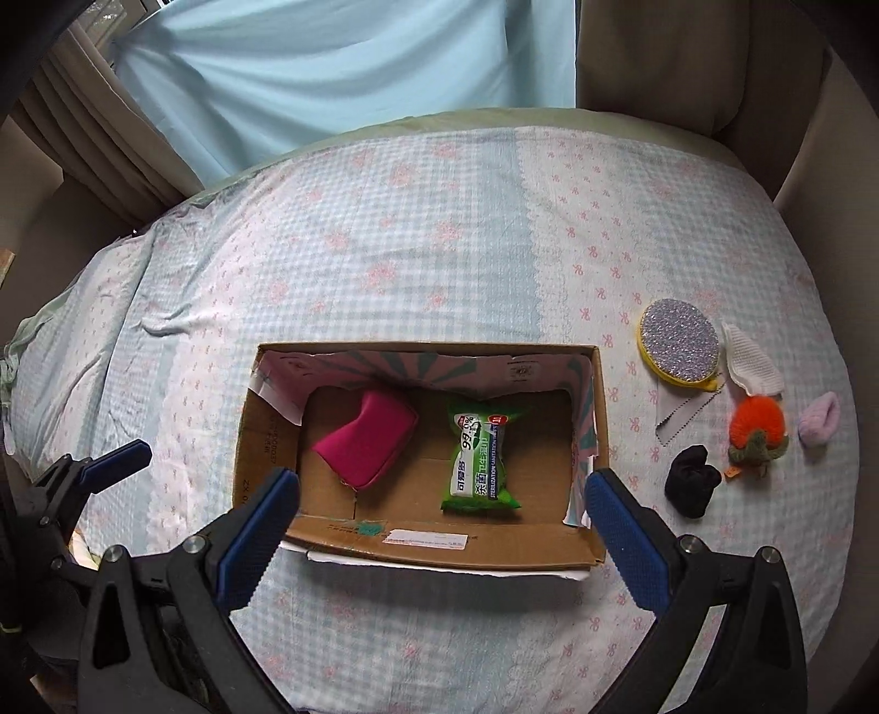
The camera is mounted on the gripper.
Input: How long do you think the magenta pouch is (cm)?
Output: 9.5cm
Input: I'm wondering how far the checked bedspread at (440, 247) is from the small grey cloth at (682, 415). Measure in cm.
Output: 34.7cm
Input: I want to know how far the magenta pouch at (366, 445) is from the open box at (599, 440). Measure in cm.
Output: 20.1cm
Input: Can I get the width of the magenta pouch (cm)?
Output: 5.8cm
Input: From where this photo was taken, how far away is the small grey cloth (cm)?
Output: 28.6cm
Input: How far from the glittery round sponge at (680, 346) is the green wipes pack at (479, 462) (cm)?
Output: 24.4cm
